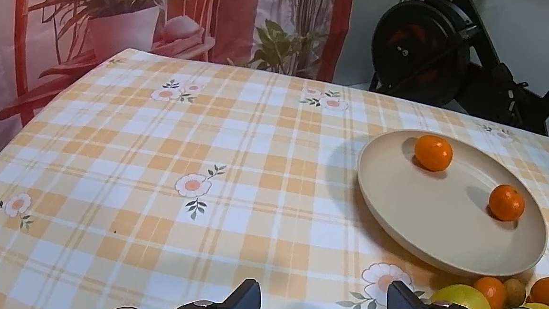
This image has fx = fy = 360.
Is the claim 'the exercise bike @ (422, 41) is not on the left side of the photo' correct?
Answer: yes
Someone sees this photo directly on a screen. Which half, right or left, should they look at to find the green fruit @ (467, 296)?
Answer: right
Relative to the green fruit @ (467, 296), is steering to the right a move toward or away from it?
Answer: toward
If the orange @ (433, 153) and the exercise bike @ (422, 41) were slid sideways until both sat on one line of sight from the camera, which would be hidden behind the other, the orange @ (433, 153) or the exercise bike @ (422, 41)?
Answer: the exercise bike
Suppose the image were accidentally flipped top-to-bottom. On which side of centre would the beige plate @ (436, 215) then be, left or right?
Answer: right
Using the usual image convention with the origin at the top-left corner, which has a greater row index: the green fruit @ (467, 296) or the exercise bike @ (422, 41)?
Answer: the green fruit
